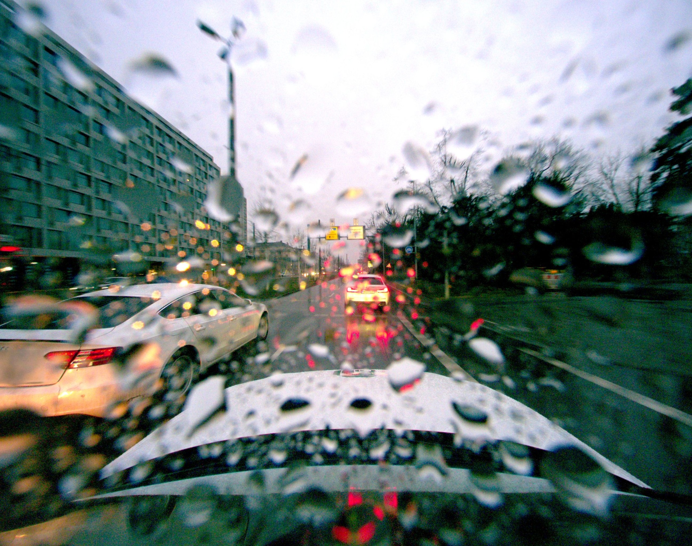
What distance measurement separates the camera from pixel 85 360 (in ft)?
6.92

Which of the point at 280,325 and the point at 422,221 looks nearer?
the point at 280,325

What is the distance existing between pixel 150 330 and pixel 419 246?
2334cm

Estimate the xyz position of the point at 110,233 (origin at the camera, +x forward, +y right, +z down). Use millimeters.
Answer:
(39864, -37053, -5769)

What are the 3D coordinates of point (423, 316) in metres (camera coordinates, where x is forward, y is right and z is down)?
(9.41, 2.63, 1.62)

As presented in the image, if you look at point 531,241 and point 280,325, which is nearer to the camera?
point 280,325

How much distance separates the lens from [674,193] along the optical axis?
2573 centimetres

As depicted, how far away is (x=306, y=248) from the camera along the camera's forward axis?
32590mm

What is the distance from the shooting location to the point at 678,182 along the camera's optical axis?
1016 inches

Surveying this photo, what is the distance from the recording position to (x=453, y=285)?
16314 mm

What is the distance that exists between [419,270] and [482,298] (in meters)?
10.00

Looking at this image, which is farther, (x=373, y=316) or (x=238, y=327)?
(x=373, y=316)

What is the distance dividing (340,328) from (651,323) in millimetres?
8897

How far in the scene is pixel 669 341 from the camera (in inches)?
213

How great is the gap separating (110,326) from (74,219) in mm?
48363

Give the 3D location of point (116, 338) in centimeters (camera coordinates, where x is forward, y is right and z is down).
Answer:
(242, -219, 62)

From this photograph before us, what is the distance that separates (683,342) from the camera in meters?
5.22

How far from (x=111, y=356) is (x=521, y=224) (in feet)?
150

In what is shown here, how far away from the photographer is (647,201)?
74.2 ft

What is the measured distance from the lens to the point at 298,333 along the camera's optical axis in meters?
6.71

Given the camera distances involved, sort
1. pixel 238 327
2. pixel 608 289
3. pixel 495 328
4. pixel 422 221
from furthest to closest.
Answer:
pixel 422 221, pixel 608 289, pixel 495 328, pixel 238 327

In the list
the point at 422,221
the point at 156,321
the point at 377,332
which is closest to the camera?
the point at 156,321

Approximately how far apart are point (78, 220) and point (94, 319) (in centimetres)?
4854
